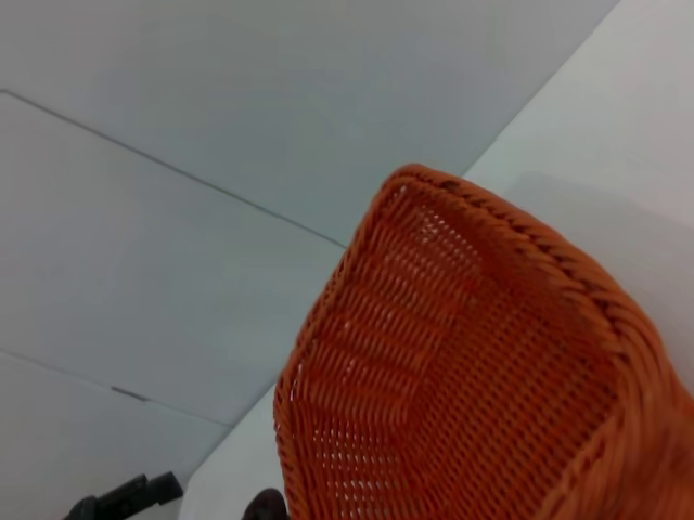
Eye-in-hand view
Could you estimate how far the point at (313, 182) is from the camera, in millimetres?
581 millimetres
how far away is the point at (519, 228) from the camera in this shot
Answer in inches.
12.2 inches
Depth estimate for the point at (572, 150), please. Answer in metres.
0.462 metres
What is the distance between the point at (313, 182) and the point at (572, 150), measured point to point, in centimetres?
22.3 centimetres
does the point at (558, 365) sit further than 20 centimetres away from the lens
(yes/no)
yes
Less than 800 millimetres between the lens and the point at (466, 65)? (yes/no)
yes
